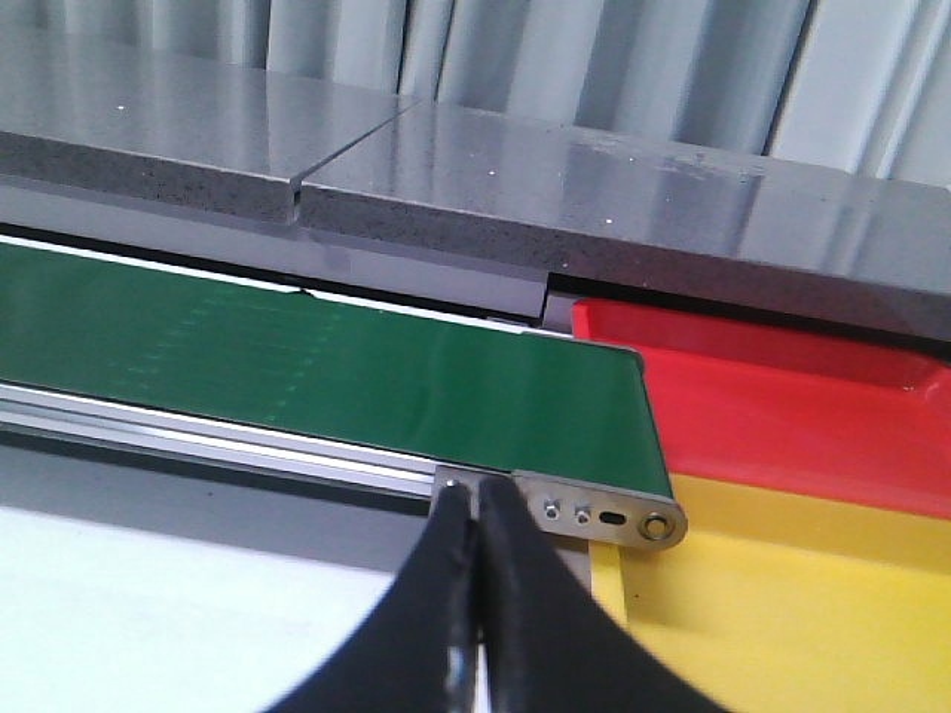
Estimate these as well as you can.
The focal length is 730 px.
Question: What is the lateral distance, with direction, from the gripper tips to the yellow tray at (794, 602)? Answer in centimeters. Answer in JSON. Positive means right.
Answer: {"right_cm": 16.1}

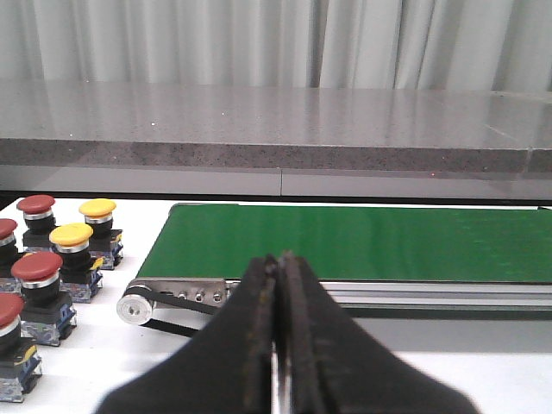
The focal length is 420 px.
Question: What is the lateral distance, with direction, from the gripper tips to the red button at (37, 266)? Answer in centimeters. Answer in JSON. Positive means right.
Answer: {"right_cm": -19.5}

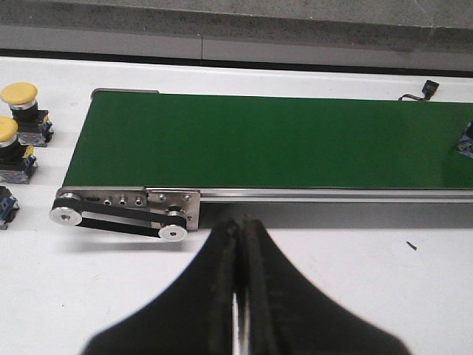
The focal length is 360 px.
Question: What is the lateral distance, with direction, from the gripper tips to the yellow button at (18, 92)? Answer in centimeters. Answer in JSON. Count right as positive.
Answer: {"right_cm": -24.3}

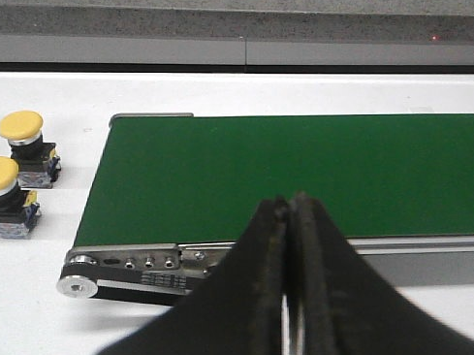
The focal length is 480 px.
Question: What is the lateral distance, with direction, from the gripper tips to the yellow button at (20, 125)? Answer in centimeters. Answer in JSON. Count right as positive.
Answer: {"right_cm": -23.8}

